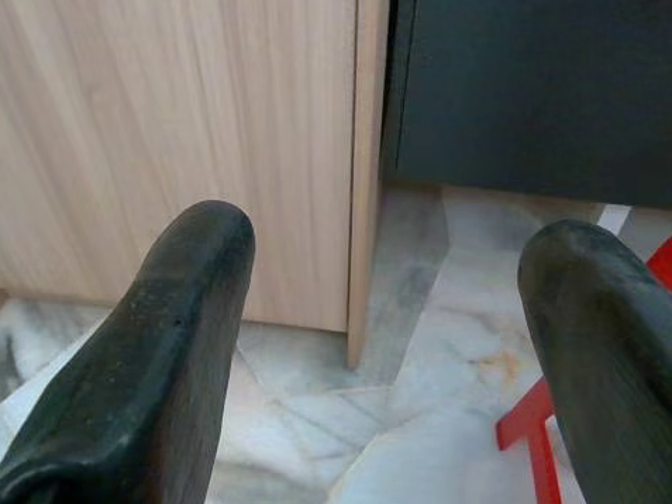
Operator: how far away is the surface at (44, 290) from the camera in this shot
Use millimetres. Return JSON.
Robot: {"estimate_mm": 783}
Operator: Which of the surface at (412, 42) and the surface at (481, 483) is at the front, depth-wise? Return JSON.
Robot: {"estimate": "surface at (412, 42)"}
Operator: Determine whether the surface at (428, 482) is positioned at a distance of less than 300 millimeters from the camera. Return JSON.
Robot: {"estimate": false}
